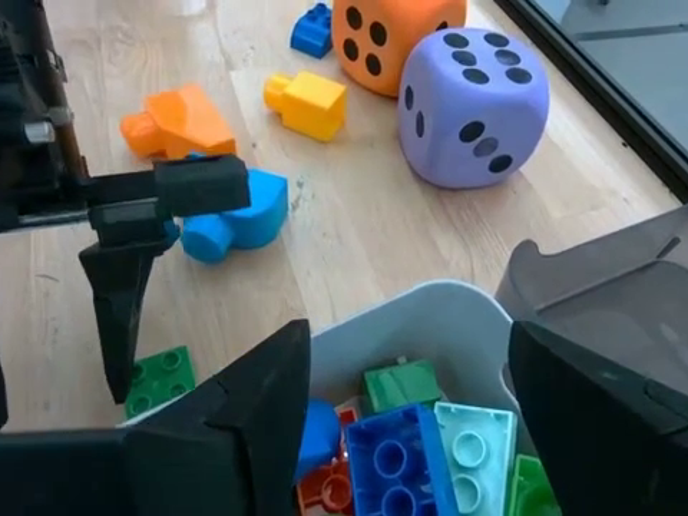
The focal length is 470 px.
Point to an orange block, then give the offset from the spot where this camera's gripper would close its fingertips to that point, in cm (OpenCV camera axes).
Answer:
(178, 122), offset (-12.0, -10.4, 18.8)

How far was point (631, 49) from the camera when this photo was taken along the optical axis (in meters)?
2.131

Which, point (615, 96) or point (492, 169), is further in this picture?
point (615, 96)

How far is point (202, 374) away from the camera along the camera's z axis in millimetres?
235

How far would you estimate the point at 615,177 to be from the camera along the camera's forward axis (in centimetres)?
34.6

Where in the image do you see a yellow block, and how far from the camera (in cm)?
(307,99), 32.0 cm

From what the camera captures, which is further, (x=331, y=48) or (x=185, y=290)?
(x=331, y=48)

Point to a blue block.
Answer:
(238, 215)

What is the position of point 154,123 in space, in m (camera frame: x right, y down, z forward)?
(-0.120, -0.085, 0.301)

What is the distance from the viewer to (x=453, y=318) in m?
0.198

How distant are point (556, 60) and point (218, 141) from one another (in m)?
0.328

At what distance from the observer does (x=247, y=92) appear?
36.6cm

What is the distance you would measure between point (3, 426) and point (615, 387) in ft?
0.825

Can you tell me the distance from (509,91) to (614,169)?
144 millimetres

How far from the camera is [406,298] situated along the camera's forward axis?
0.593 feet

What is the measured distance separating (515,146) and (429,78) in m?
0.071

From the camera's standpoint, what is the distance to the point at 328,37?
1.305ft

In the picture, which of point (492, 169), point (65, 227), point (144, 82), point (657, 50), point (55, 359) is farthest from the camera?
point (657, 50)

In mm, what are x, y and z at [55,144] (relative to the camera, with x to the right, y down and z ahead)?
(-102, -40, 169)

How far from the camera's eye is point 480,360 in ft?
0.662

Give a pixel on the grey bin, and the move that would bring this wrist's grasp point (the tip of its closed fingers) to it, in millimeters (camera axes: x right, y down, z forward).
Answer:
(460, 318), offset (34, 7, 88)
